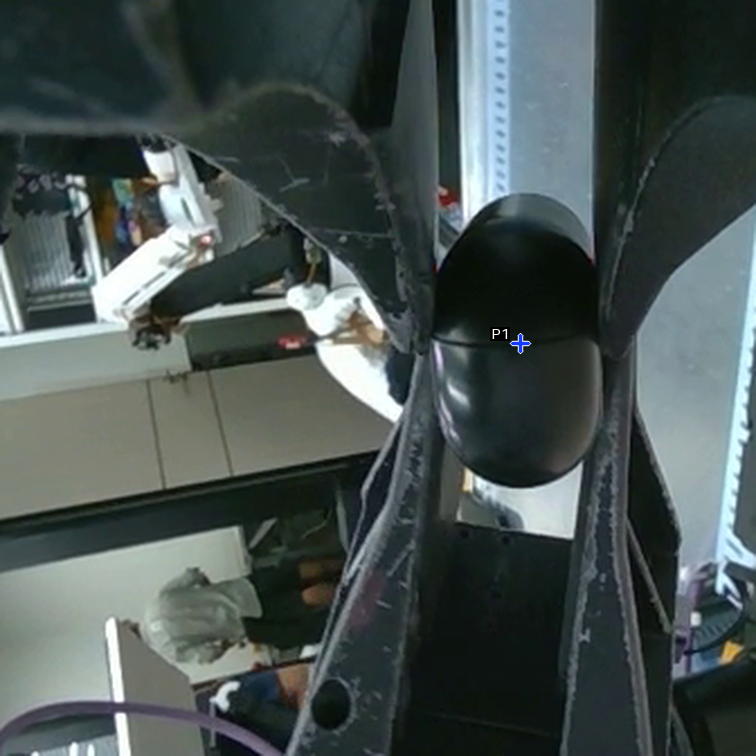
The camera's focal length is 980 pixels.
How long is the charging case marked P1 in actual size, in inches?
1.7
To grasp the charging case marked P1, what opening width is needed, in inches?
0.8
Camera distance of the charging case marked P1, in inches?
5.0
